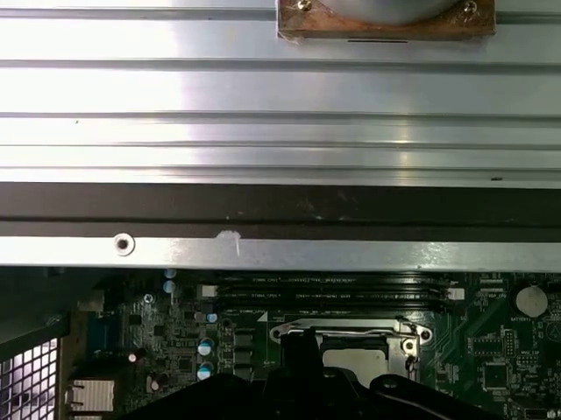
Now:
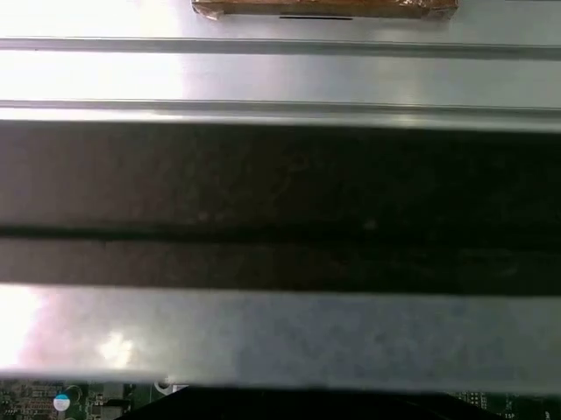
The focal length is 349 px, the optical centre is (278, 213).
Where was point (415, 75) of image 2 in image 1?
[458, 88]
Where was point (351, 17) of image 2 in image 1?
[406, 41]
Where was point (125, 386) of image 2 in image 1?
[249, 336]
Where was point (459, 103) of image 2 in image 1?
[494, 111]
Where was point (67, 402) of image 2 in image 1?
[208, 348]
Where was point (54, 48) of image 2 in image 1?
[162, 68]
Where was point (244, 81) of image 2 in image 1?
[320, 95]
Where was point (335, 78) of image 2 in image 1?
[394, 91]
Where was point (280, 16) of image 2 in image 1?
[348, 40]
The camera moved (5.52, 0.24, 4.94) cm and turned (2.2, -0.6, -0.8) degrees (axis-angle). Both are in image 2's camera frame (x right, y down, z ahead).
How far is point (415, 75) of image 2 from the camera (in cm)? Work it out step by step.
Match in image 1: (458, 88)
Lens distortion: small
Without the rotation = (458, 88) rotated by (-2.2, 0.6, 0.8) degrees = (462, 105)
Shift in x = 462 − 415 = 47 px
Pixels from centre = 462 − 278 = 184 px
Depth = (focal length × move right − pixels from centre × move ahead) ÷ shift = (349 × 5.52 − 184 × 4.94) ÷ 47 = (1926.48 − 908.96) ÷ 47 = 1017.52 ÷ 47 = 21.6 cm
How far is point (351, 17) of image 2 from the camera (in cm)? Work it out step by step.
Match in image 1: (406, 41)
Lens distortion: small
Without the rotation = (406, 41) rotated by (-2.2, 0.6, 0.8) degrees = (410, 59)
Shift in x = 410 − 351 = 59 px
Pixels from centre = 410 − 278 = 132 px
Depth = (focal length × move right − pixels from centre × move ahead) ÷ shift = (349 × 5.52 − 132 × 4.94) ÷ 59 = (1926.48 − 652.08) ÷ 59 = 1274.4 ÷ 59 = 21.6 cm
